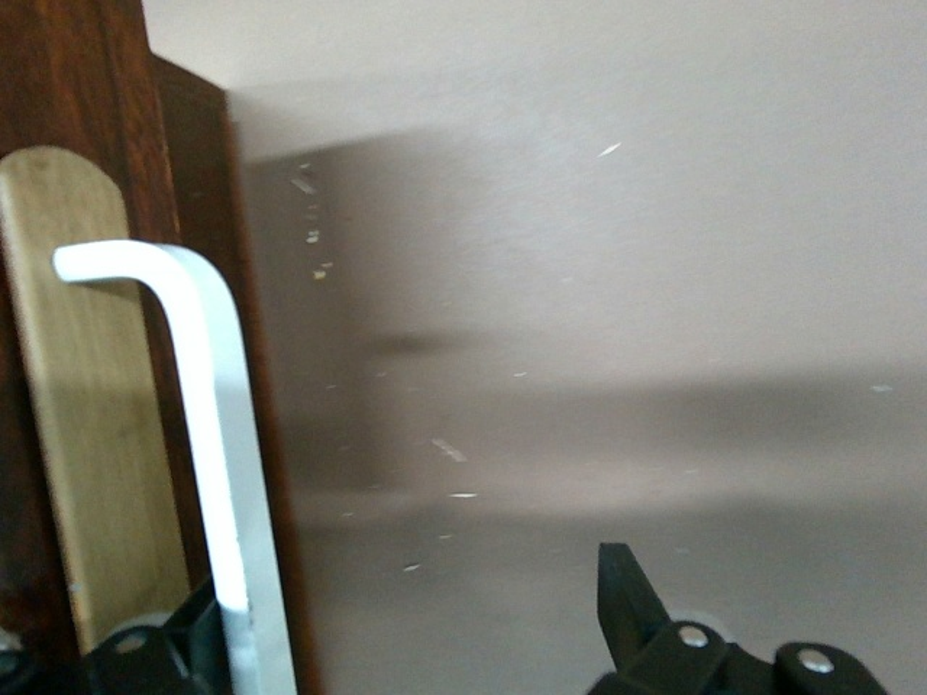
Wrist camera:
Prompt: Homework: given the wrist camera view, must the robot's hand move up or down to point directly at the white handle at column 219, row 478?
Response: up

Prompt: side-to-side offset of the white handle at column 219, row 478 from fingertips
Response: 1.6 inches to the left

